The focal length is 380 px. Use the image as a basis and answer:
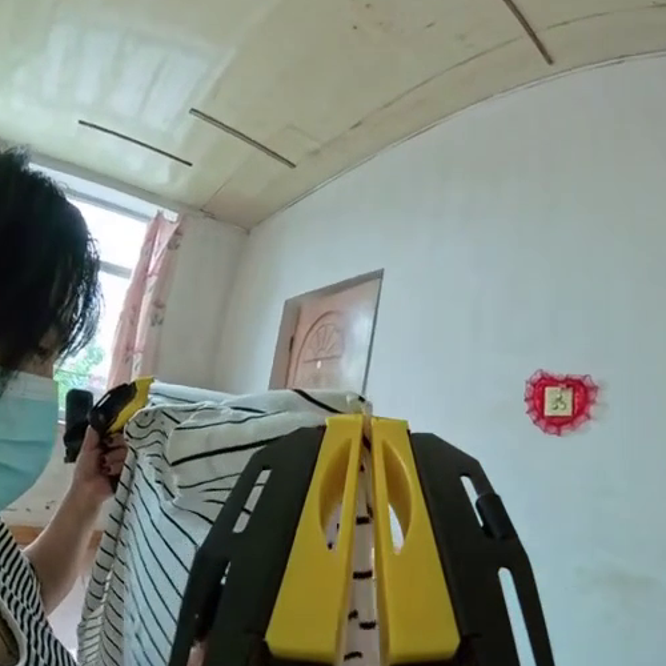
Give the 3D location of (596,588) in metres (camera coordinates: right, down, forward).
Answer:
(1.187, 1.067, 1.133)

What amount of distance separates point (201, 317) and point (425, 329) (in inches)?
133.48

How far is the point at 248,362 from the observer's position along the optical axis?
413.0 cm

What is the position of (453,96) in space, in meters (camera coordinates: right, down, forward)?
(0.940, -2.044, 2.830)

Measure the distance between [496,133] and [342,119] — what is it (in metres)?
1.40

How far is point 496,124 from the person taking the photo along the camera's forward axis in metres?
2.57

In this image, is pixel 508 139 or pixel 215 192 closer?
pixel 508 139

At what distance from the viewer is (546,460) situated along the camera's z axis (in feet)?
5.13

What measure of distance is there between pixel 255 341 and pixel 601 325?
3381 mm

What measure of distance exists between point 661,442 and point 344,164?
12.229 feet

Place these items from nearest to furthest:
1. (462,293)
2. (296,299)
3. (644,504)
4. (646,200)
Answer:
(644,504) < (646,200) < (462,293) < (296,299)

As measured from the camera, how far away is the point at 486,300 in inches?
85.00

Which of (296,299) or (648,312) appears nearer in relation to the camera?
(648,312)

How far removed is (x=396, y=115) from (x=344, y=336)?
2.05 meters

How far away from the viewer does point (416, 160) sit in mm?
3121

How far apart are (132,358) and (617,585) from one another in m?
4.96

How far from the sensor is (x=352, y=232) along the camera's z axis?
3458 millimetres

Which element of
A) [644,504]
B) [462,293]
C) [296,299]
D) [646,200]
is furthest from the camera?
[296,299]

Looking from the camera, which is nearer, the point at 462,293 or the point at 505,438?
the point at 505,438

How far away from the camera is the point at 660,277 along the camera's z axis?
1.42m

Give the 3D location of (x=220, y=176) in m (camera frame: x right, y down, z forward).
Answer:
(-1.335, -1.907, 4.335)

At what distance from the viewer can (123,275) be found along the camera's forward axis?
4.49 metres

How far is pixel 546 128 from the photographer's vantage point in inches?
86.59
